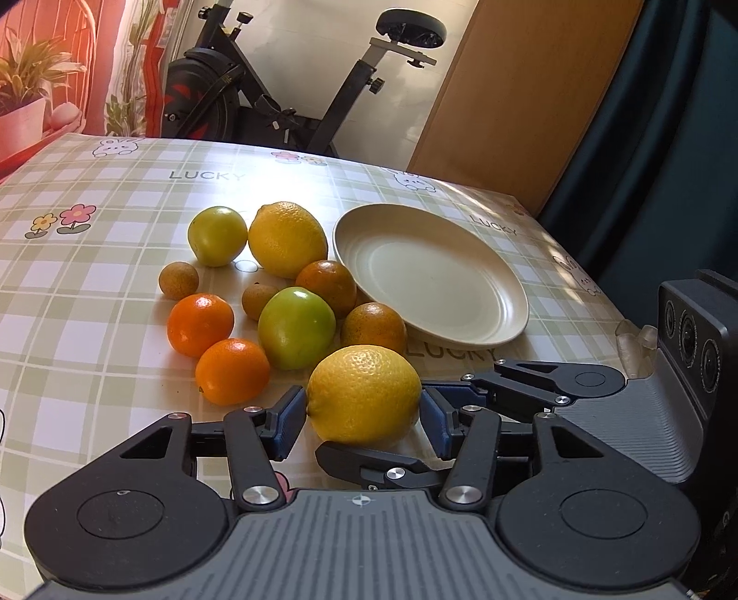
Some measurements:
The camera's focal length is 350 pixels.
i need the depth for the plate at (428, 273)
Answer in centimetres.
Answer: Roughly 33.0 centimetres from the viewpoint.
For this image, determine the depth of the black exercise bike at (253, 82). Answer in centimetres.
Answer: It's 91.1 centimetres away.
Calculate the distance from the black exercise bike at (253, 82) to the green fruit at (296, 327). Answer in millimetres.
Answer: They're about 1093 millimetres apart.
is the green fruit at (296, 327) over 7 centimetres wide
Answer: no
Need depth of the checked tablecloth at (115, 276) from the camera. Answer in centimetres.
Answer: The camera is 21.4 centimetres from the checked tablecloth at (115, 276).
